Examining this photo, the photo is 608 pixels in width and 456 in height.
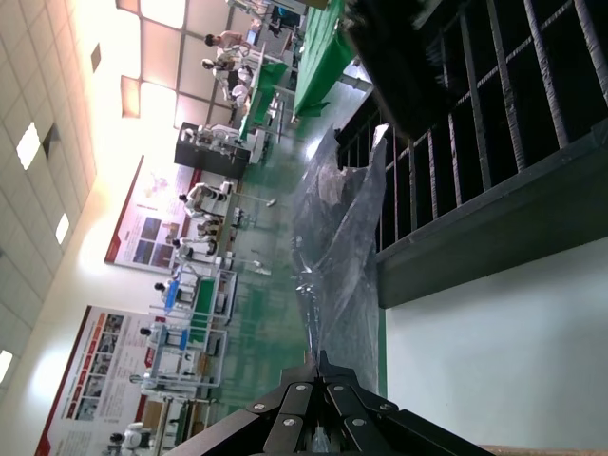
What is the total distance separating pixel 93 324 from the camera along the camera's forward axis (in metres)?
6.912

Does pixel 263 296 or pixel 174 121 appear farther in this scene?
pixel 174 121

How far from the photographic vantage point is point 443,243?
402 mm

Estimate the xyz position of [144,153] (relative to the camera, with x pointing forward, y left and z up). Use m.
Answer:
(8.471, 3.571, 1.660)

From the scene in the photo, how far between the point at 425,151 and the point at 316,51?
61.37 inches

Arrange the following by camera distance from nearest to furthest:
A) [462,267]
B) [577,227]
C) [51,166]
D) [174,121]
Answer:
[577,227] < [462,267] < [51,166] < [174,121]

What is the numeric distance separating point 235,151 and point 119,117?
3.531 meters

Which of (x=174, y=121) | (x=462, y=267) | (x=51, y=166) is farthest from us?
(x=174, y=121)

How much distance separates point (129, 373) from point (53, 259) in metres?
2.510

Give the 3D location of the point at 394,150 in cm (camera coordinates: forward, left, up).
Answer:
(55.3, -13.8, 11.2)

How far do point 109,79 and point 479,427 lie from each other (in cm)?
873.9

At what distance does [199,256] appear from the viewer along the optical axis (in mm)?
7192

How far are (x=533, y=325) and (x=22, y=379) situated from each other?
8072 mm

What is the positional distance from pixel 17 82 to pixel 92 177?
3.315 meters

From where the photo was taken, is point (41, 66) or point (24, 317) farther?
point (24, 317)

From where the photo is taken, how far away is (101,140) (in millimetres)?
7723

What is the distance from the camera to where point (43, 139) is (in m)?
5.463

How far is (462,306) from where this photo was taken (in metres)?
0.527

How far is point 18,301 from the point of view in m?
5.834

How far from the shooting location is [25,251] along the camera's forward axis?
5.686m

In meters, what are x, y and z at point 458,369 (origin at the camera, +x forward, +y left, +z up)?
(0.506, -0.215, -0.195)

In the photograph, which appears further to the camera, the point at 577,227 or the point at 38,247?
the point at 38,247

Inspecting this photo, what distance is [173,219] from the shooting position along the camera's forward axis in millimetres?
8114
